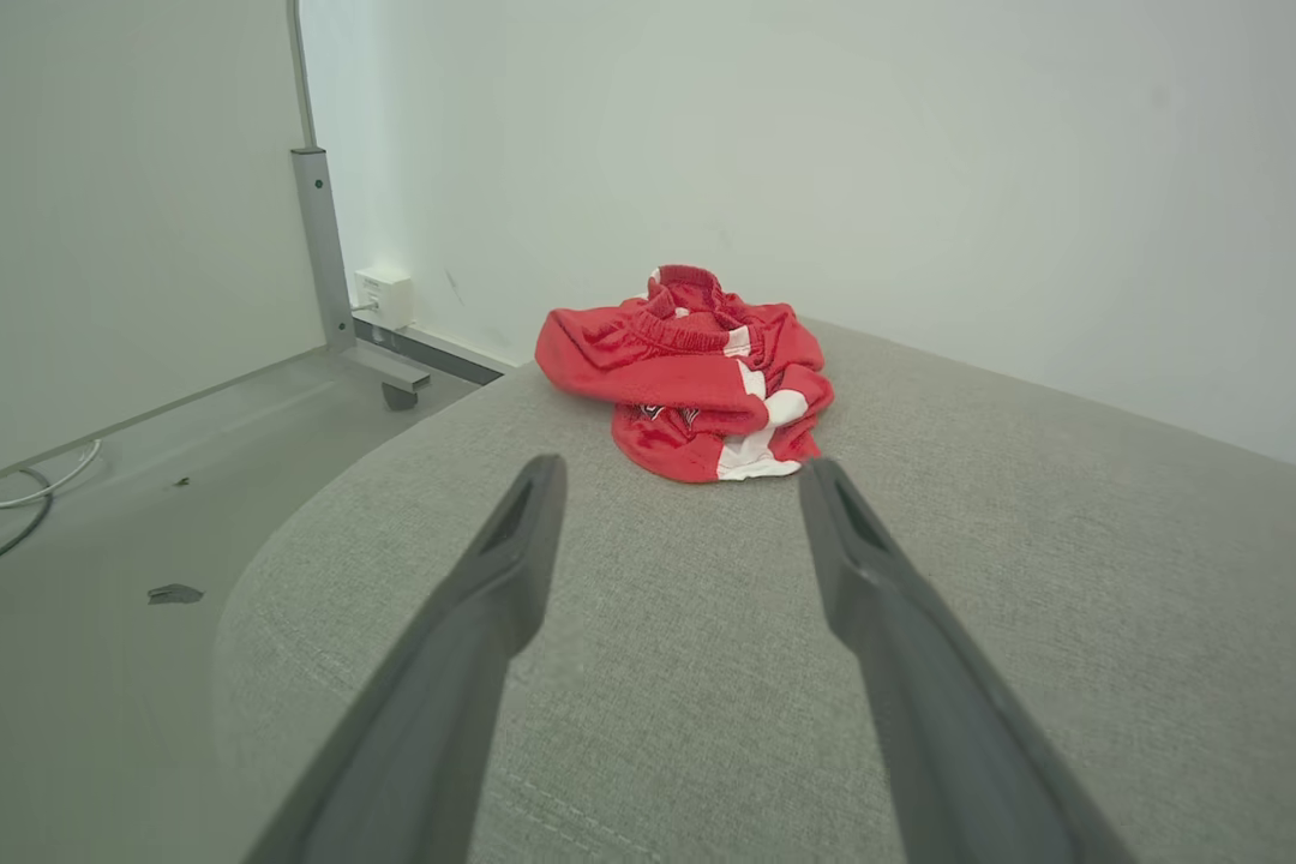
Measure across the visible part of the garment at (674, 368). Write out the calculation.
True span ≈ 17.8 cm
Edge pixels: (549, 315), (812, 428)
Span in pixels = √((812 - 549)² + (428 - 315)²) = 286 px
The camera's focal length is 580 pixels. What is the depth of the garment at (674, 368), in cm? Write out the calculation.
Depth = focal length × true span / span in pixels = 580 × 17.8 / 286 = 36.1 cm
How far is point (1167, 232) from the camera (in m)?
0.550
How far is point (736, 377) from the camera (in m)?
0.353
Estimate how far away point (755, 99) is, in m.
0.653
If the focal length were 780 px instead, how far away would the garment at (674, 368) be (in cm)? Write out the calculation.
Depth = focal length × true span / span in pixels = 780 × 17.8 / 286 = 48.5 cm
